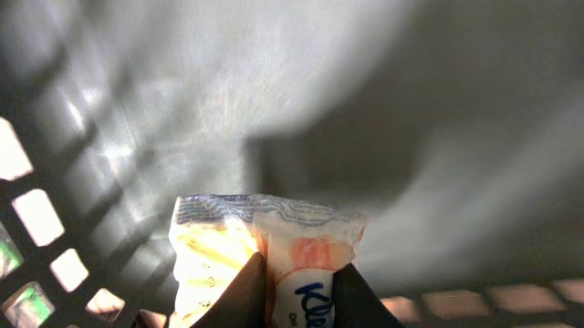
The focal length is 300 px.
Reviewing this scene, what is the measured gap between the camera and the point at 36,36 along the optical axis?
128 millimetres

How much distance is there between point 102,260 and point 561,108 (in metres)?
0.251

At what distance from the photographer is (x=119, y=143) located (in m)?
0.150

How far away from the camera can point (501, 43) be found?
0.129 meters

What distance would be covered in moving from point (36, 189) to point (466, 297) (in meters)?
0.228

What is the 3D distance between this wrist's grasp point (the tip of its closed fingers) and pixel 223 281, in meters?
0.035

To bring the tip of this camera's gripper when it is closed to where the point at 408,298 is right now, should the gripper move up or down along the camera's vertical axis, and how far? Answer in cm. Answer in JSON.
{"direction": "down", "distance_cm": 4.3}

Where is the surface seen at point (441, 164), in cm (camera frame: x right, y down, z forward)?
(7.6, 0.0, 15.2)

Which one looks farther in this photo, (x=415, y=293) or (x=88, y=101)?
(x=415, y=293)

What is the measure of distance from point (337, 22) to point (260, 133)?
0.201ft

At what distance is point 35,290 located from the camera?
13.4cm

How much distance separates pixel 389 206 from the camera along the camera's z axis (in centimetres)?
16.2

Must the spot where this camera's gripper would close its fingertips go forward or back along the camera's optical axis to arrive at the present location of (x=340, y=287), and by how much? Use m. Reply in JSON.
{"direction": "back", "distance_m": 0.022}

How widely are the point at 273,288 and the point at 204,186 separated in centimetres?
8.9

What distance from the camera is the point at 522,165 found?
0.151 meters

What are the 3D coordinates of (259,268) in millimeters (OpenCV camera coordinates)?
(-10, 30, 85)

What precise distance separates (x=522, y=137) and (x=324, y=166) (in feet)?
0.325

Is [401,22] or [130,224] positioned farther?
[130,224]

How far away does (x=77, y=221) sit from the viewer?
0.511ft

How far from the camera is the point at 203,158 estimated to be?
153mm

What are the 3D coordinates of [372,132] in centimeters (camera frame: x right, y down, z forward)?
(3.9, -1.6, 14.6)

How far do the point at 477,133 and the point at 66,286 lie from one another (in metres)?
0.220

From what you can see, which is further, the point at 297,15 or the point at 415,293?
the point at 415,293

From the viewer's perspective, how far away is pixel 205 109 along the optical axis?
0.469ft

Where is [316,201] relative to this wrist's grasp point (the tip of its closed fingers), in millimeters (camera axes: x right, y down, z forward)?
(13, -13, 66)
